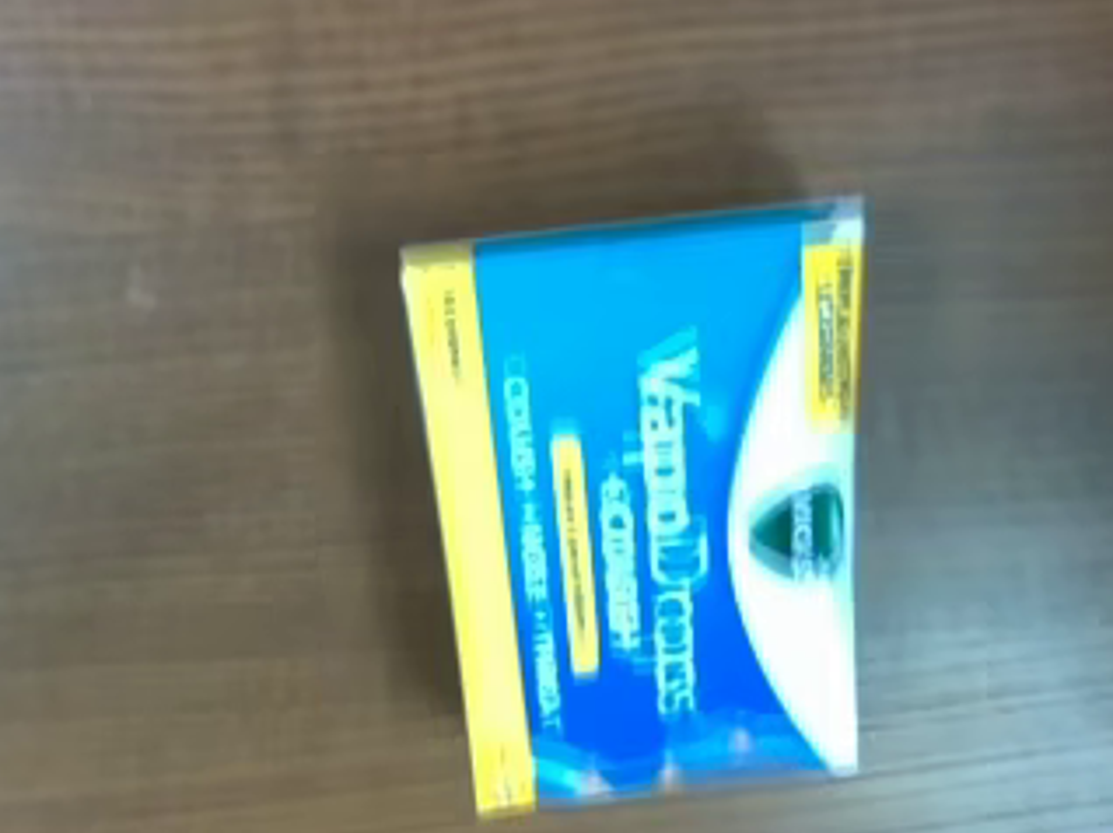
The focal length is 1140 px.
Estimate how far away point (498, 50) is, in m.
0.21
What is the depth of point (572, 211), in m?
0.22
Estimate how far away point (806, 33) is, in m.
0.21
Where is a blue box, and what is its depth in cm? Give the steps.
Position in the image: (635, 348)
Edges: (445, 531), (852, 486)
Size in the image = √((852 - 445)² + (531 - 486)²) = 409 px
Actual size ≈ 7.5 cm
Distance from the camera = focal length × actual size / size in the image = 1140 × 7.5 / 409 = 20.9 cm
